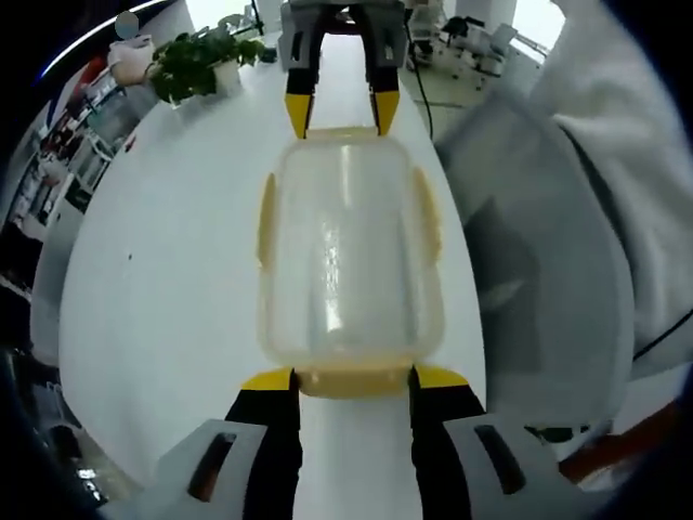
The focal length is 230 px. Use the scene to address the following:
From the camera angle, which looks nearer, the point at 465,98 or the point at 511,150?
the point at 511,150

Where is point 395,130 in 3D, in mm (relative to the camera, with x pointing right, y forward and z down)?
(80, 369, -239)

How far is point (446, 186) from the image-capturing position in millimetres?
315

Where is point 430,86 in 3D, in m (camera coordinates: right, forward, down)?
(0.786, 1.722, -1.759)

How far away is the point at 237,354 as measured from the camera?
0.784 feet

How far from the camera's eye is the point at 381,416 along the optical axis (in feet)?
0.684

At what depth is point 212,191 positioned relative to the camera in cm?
33.8

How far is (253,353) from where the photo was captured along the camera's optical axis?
9.43 inches

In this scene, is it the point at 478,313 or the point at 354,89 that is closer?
the point at 478,313

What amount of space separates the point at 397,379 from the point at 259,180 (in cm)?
34.6

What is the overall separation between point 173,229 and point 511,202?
0.533 meters

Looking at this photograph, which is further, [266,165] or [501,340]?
[266,165]

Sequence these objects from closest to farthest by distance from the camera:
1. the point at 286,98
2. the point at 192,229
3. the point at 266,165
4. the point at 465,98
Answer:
the point at 286,98
the point at 192,229
the point at 266,165
the point at 465,98

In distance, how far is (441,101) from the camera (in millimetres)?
1603

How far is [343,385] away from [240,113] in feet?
2.001

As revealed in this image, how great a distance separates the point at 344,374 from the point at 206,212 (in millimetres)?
346

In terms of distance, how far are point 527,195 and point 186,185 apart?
569mm

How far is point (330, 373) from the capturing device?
0.375 ft

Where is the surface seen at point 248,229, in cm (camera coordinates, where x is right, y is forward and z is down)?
(-14.8, 30.3, -4.5)

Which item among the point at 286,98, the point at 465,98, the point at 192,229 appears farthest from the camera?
the point at 465,98

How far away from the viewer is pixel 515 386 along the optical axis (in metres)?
0.188

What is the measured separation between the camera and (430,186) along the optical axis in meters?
0.316

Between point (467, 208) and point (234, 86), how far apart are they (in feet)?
2.331
